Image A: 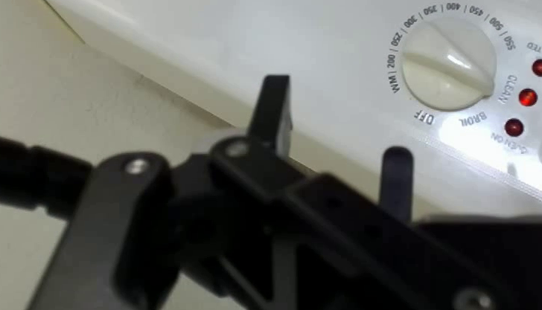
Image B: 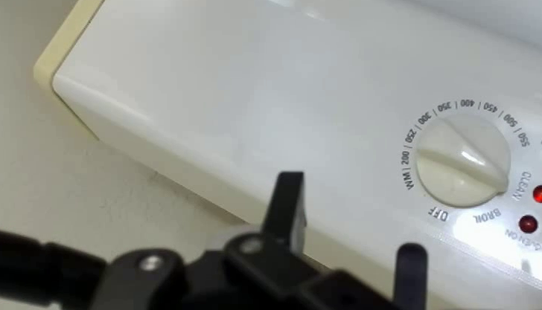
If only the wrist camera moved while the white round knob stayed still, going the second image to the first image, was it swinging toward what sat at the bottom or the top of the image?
the bottom

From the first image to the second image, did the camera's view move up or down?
up

